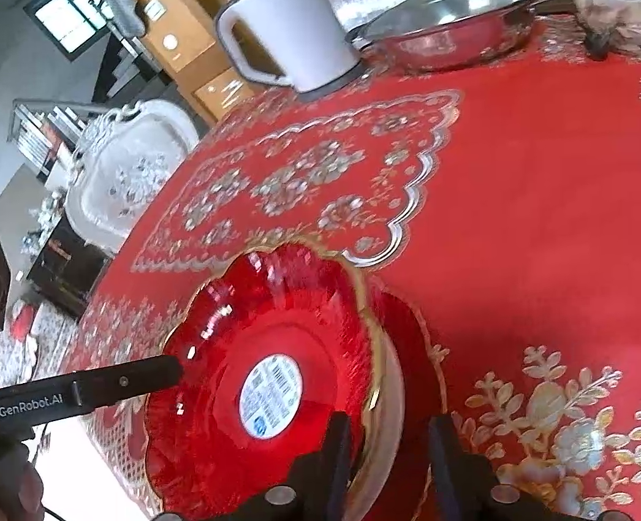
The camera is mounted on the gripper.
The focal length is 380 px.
Input: how far away is the point at 176,462 from the camera in this shot
Output: 7.1 inches
Input: how far away is the point at 638,485 from the camera in this shot
Output: 4.0 inches
Input: how far away is the white jug seen at 287,33 from the camera in this shot
Output: 21.2 inches
Input: how far away is the point at 591,295 from the camera in this shot
Output: 6.9 inches
Input: how far away is the point at 264,124 from the camera in this shot
Output: 26.9 inches
Input: how far away is the point at 288,345 from the camera in this shot
Output: 7.5 inches
Input: In this picture, how far from the camera is the point at 217,220?
Output: 20.3 inches
Input: How much distance separates the camera from the point at 129,295?
Output: 22.7 inches
